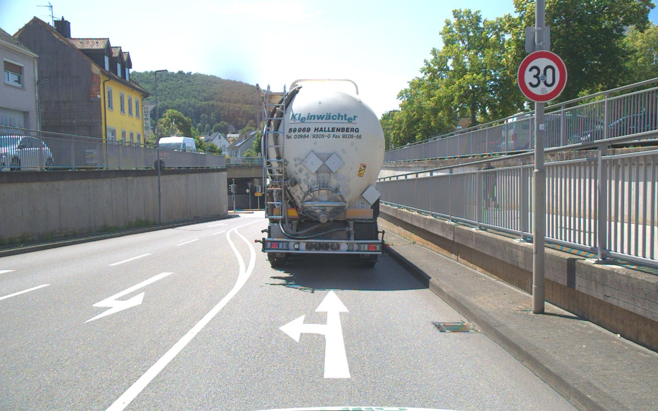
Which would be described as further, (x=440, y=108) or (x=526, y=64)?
(x=440, y=108)

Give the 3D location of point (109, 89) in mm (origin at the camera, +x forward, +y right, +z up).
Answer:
(46320, -18825, 8966)

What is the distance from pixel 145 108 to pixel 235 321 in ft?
174

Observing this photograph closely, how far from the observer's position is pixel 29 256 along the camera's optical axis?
15.0 meters

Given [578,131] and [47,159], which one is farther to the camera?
[47,159]

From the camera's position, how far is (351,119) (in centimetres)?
1057

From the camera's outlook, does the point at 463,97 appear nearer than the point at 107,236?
No

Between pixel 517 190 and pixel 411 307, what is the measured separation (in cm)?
262

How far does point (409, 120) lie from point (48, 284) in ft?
142

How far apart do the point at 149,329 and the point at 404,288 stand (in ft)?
15.6

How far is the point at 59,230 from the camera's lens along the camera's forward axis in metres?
20.1

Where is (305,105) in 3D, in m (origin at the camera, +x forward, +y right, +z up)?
(10.63, -0.56, 1.78)

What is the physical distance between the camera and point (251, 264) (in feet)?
43.7

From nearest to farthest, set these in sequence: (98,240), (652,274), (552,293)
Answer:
(652,274) < (552,293) < (98,240)

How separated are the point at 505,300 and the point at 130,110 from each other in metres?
50.8

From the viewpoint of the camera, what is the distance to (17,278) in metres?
10.7

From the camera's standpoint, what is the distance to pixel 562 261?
690 centimetres

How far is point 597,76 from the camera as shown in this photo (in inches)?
780

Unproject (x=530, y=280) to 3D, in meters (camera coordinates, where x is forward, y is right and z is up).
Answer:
(8.25, 2.93, -1.12)

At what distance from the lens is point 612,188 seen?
19.9 feet

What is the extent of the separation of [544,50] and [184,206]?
34061 mm

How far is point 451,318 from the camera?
733 centimetres

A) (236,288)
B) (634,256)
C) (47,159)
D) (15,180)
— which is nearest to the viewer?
(634,256)
